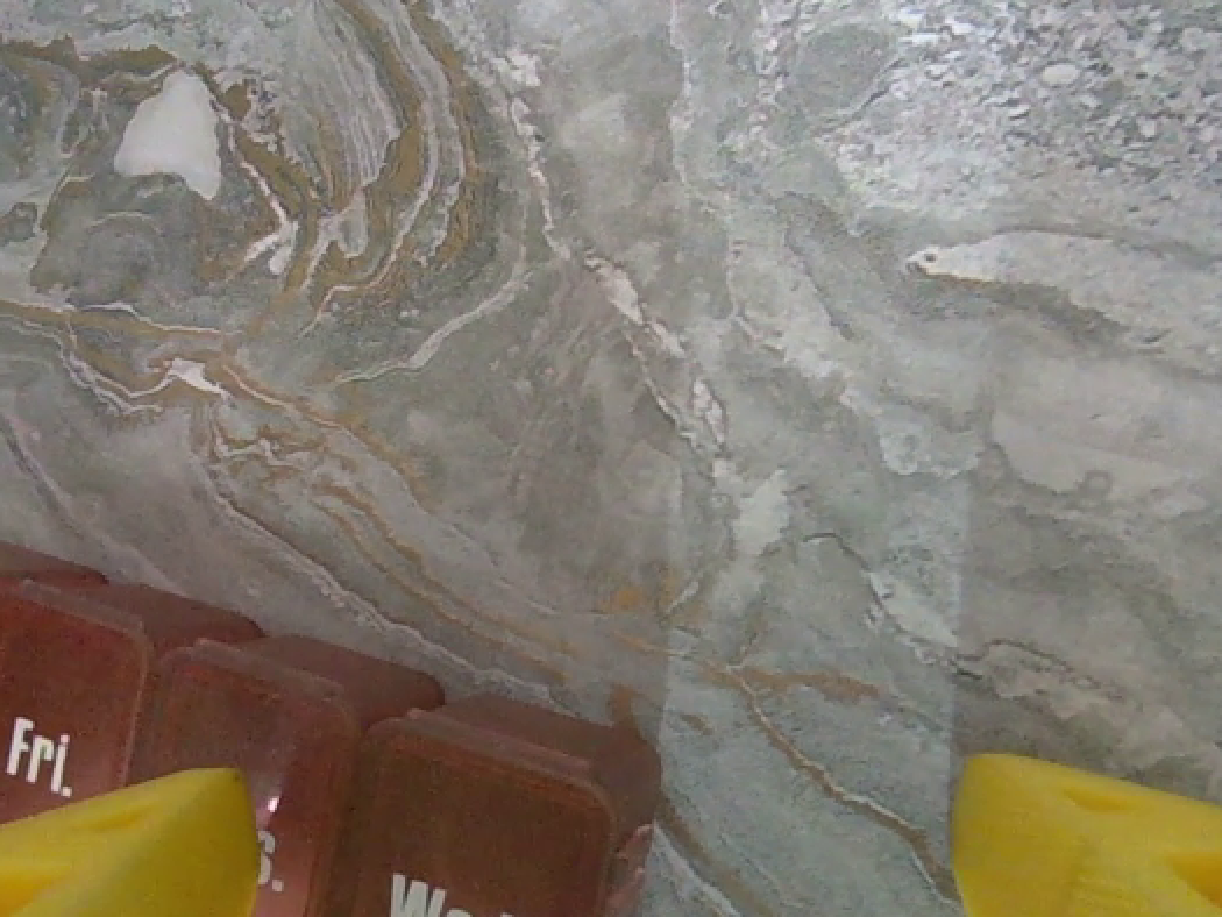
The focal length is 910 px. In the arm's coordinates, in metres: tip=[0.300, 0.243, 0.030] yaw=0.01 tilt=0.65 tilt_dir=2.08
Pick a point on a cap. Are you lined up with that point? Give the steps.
Cap: at (501, 827)
Where the gripper would land if lowered vertically: (604, 806)
Error right in the image ≈ -0.008 m
Error up in the image ≈ -0.001 m
Image right, in the arm's axes = (cos(yaw), sin(yaw)) = (cos(0.01), sin(0.01)) = (1.000, 0.010)
Image up, in the arm's axes = (-sin(yaw), cos(yaw)) = (-0.010, 1.000)
Move = error right × image right + error up × image up = -0.008 × (1.000, 0.010) + (-0.001) × (-0.010, 1.000) = (-0.008, -0.001) m
Goal = tip + move = (0.300, 0.243) + (-0.008, -0.001) = (0.292, 0.242) m
Length of the move = √((-0.008)² + (-0.001)²) = 0.008 m
Lined up (within 0.02 m)? 0.008 < 0.02, so yes
